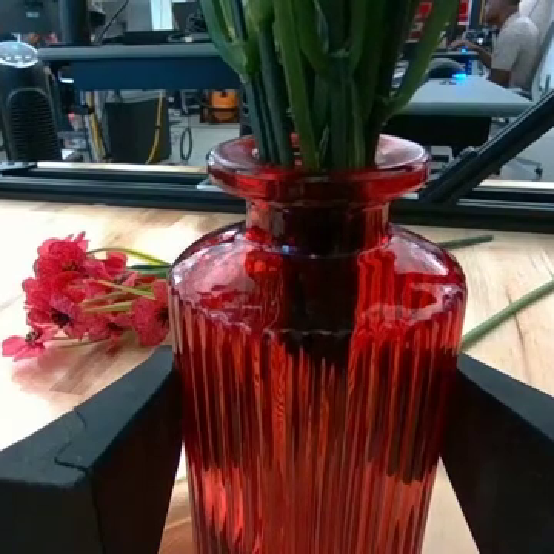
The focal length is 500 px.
Is the green stem near (520, 302) inside 50 cm of the manipulator's finger tips? Answer in JSON.
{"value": true}
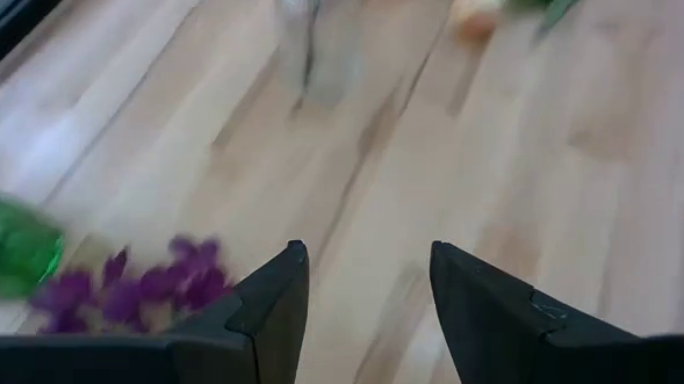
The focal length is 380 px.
Is the green vase near (4, 245) inside 10 cm of the manipulator's finger tips? Answer in JSON.
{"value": false}
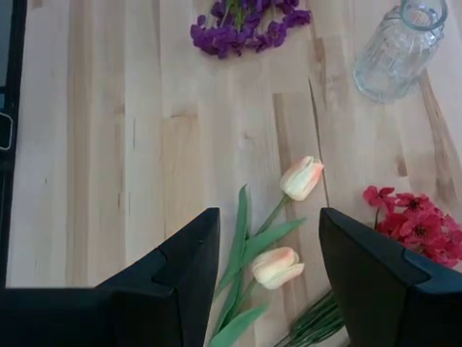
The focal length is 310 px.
Is the cream tulips near (290, 226) inside 53 cm of the manipulator's finger tips? Answer in JSON.
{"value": true}
